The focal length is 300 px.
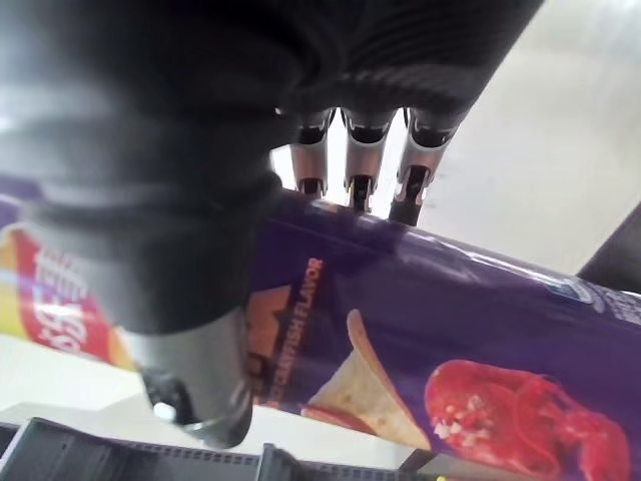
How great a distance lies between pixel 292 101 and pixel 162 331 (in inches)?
2.17

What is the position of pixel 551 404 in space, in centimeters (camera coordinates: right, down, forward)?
(7.3, 4.7, 9.2)

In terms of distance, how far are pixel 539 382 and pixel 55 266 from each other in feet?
0.470

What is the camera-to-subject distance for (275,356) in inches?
3.49

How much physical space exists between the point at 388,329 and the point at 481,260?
39 mm

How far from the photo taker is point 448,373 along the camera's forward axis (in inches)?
3.57

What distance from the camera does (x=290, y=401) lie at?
9.1 cm

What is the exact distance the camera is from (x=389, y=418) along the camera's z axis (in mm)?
92

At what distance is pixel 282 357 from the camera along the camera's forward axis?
0.089 metres

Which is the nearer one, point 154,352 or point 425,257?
point 154,352

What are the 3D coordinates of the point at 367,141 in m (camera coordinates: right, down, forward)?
(0.023, -0.045, 0.125)

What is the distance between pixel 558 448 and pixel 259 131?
0.125 m

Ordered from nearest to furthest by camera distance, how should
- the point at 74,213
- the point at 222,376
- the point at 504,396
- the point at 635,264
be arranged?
the point at 74,213
the point at 222,376
the point at 504,396
the point at 635,264

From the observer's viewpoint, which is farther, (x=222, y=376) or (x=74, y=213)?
(x=222, y=376)

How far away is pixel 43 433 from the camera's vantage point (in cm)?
44.8

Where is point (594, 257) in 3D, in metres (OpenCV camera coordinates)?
(0.165, 0.003, 0.176)

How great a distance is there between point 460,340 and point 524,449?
0.041 metres

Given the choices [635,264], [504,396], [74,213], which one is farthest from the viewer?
[635,264]

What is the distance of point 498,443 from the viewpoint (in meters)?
0.093

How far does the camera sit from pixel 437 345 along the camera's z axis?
90 mm

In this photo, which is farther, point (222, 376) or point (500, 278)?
point (500, 278)

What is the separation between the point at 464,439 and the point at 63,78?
12.5cm

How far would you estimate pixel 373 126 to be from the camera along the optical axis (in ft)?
0.362
